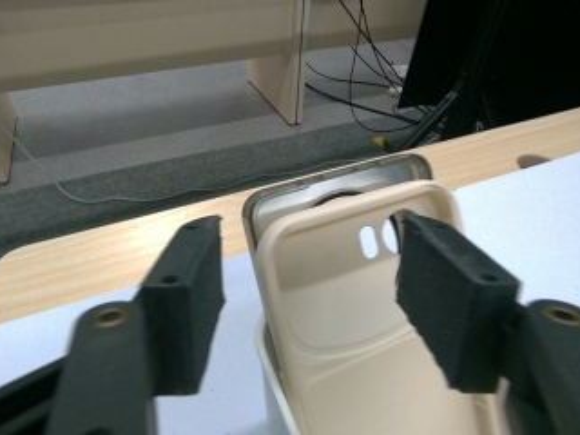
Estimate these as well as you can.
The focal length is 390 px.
**Taking the grey-rimmed case located at x=323, y=185 as the reference, how far behind it is the point at x=426, y=86 in depth?
a) 341 cm
b) 84 cm
c) 134 cm
d) 214 cm**
c)

**How much distance separates the camera from the beige phone case located at x=341, y=318?
a) 15 cm
b) 5 cm
c) 10 cm
d) 7 cm**
a)

**Estimate the distance that separates the grey-rimmed case located at x=323, y=185 and the beige phone case located at x=341, y=318.
a) 3 cm
b) 5 cm**
b)

